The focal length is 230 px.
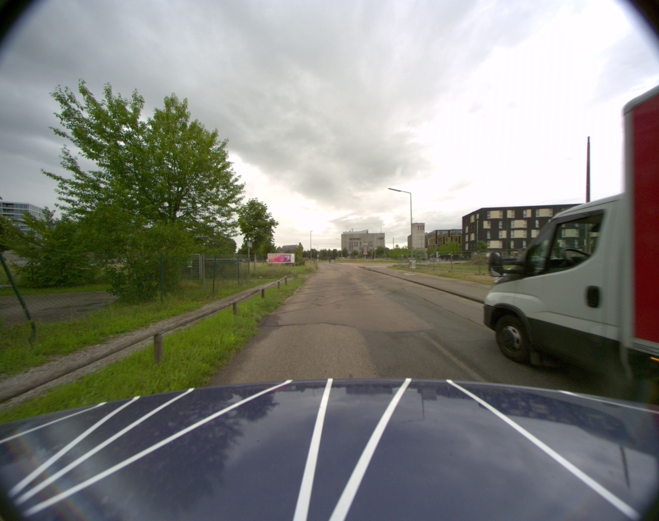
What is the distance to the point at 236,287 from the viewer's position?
12.2 m

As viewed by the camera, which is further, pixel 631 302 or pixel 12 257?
pixel 12 257

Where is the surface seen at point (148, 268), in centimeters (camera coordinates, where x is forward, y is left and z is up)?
(797, 629, -19)

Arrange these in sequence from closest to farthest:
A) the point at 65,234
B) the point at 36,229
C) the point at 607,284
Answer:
the point at 607,284
the point at 36,229
the point at 65,234

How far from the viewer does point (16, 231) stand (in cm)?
1287

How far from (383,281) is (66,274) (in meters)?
18.8

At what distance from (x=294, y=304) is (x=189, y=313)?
3.44 metres

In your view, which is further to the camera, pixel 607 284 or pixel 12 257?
pixel 12 257

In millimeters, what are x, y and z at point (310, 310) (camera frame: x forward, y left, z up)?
(7925, 684, -1622)

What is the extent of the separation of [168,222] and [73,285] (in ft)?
27.7

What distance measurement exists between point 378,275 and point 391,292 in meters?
10.1

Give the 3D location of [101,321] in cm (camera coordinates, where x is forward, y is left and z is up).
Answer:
(636, 631, -160)

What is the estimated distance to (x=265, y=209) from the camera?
20502 millimetres

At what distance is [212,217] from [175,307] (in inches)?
274

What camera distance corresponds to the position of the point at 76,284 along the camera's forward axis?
13.3m

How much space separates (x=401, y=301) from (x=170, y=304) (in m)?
7.95

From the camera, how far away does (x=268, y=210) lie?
2085 centimetres

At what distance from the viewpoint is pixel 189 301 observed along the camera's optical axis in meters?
9.08

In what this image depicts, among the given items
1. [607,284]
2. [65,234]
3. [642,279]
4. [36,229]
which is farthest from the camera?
[65,234]

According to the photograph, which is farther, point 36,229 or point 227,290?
point 36,229

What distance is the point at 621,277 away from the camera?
83.9 inches

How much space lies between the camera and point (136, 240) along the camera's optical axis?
8.10 m

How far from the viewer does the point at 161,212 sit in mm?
11532
